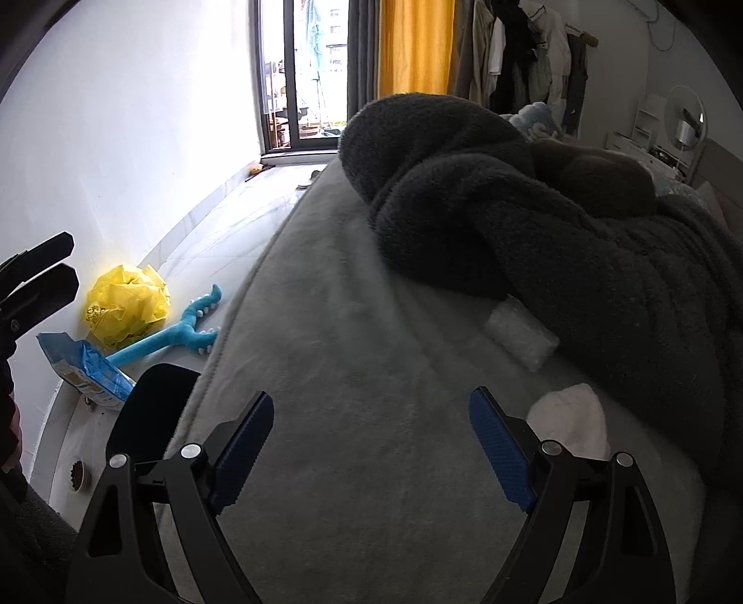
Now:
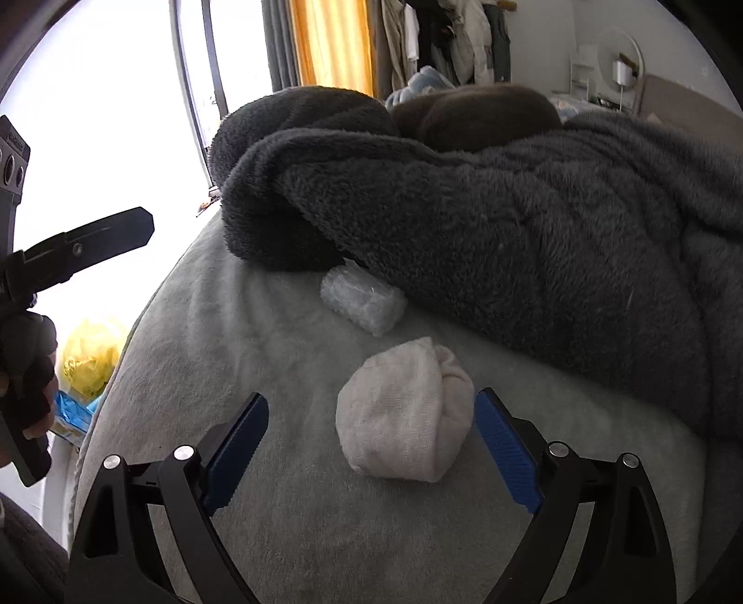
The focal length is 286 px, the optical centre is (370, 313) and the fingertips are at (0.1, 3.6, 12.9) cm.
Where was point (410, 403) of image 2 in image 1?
[591, 435]
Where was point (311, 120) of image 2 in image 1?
[480, 143]
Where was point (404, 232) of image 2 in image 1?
[583, 297]
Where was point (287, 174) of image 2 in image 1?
[494, 207]
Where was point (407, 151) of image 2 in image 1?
[576, 216]
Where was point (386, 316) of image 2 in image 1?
[544, 356]
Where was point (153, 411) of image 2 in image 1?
[315, 428]
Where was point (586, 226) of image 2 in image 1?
[678, 317]
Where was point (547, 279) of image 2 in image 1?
[653, 353]
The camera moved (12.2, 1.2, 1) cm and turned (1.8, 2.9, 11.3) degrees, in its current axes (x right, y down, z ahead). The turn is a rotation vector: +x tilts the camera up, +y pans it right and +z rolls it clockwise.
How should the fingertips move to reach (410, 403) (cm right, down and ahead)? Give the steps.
Same point in image 1: (591, 435)
Lens distortion: too large to triangulate
Depth: about 11.4 cm
Right of the camera: about 1.6 cm
Down from the camera: about 3.8 cm
Offset = (right, down, depth) - fingertips = (1.6, 3.8, 11.4) - (0.1, 3.6, 12.9) = (1.5, 0.2, -1.5) cm
Between the fingers? yes
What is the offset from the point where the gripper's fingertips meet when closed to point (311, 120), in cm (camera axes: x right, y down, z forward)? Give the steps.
Same point in image 1: (480, 143)
Lens distortion: too large to triangulate
Depth: about 23.3 cm
Right of the camera: about -5.9 cm
Down from the camera: about -19.2 cm
Offset = (right, down, depth) - fingertips = (-5.9, -19.2, 23.3) - (0.1, 3.6, 12.9) = (-6.0, -22.8, 10.4) cm
Between the fingers? no
